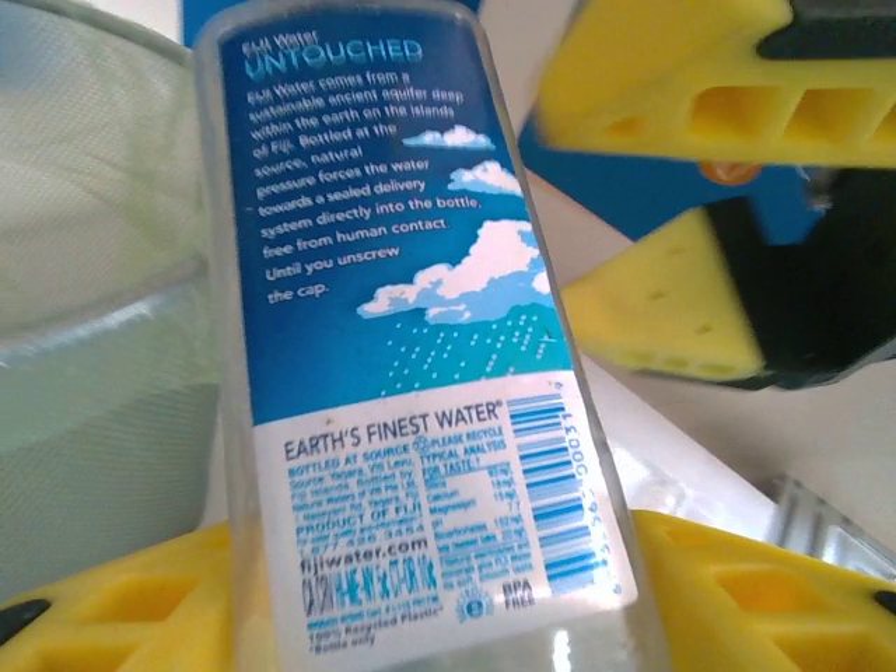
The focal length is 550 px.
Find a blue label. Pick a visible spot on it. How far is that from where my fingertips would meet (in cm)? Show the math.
Where the fingertips would meet: pixel (457, 540), depth ≈ 9.4 cm
Blue label: pixel (394, 273), depth ≈ 7.2 cm
Forward = object depth − fingertip depth = 7.2 − 9.4 = -2.2 cm
Right of the fingertips ≈ -0.9 cm
Down from the fingertips ≈ -4.3 cm
Straight-line distance = √(forward² + right² + down²) = √((-2.2)² + (-0.9)² + (-4.3)²) = 4.9 cm
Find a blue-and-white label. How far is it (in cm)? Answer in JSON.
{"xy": [440, 518], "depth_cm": 6.3}
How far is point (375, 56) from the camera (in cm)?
8.1
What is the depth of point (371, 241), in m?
0.072
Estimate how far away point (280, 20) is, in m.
0.082
